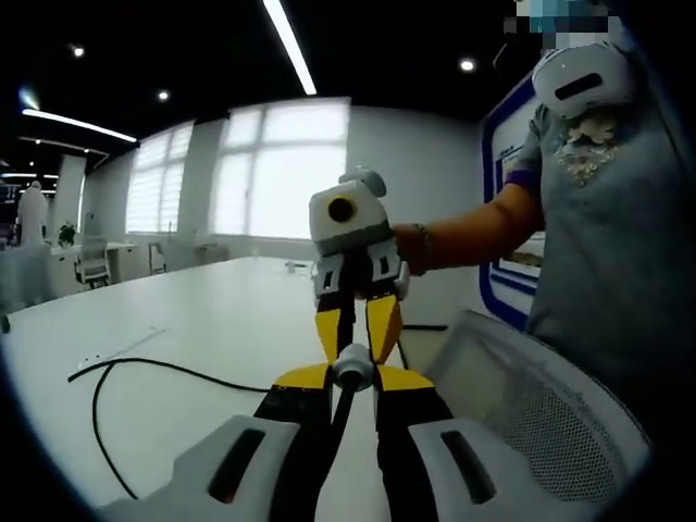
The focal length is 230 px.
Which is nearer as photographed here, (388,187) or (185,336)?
(185,336)

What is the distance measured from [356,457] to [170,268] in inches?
68.49

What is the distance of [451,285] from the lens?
2.428m

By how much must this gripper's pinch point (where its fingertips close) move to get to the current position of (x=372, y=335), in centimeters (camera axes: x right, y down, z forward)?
(0.9, -1.2, 2.9)

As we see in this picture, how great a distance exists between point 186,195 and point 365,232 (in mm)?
3718

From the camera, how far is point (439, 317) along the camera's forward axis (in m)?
2.485

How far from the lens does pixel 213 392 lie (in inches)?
10.92

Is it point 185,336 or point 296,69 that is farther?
point 296,69

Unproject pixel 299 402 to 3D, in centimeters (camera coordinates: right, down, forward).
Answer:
(-2.0, 5.2, 7.4)

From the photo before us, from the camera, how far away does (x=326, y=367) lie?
0.346ft

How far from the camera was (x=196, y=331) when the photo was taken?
1.525 ft

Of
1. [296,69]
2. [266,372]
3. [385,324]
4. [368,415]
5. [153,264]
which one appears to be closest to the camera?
[385,324]

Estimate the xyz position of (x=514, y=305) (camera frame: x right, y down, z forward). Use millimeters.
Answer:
(1385, 356, 1590)

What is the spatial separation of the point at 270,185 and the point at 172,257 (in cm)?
160.2

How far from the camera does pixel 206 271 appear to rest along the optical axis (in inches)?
47.00

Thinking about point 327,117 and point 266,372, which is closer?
point 266,372

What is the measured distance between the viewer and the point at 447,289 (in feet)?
8.004

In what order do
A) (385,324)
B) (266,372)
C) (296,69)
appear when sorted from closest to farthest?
(385,324), (266,372), (296,69)

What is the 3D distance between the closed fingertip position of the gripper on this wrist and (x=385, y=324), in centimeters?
4.1

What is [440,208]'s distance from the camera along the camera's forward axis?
238.0cm

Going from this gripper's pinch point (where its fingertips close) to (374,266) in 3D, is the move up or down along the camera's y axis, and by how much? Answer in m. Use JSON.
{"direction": "up", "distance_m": 0.055}

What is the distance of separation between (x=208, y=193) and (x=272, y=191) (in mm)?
1060

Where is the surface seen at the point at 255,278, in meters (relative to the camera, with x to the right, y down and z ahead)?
(-0.523, 0.084, 1.160)

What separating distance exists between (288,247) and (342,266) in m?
2.510

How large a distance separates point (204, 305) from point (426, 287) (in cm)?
225.1

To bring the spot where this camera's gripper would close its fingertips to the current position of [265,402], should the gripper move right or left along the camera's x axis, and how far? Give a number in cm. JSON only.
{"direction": "left", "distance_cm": 3.6}

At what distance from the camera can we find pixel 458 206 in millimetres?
2354
